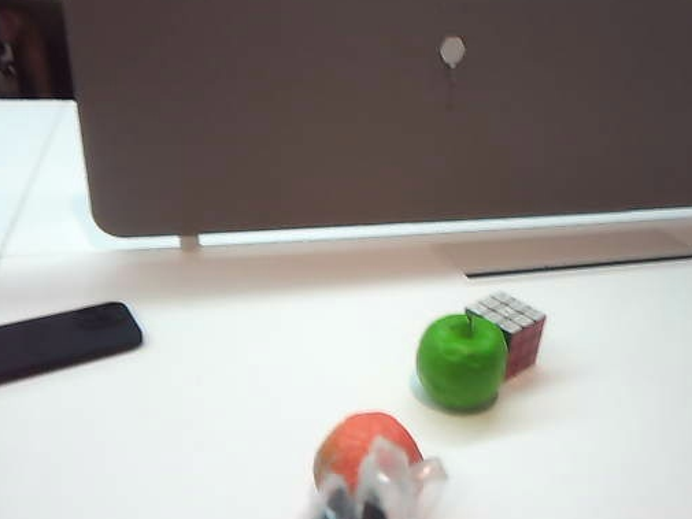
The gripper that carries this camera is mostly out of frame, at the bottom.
Input: Tell me the distance from the camera to the orange-red fruit located at (363, 451). Use cm. Tell me briefly.
Output: 39.5 centimetres, roughly.
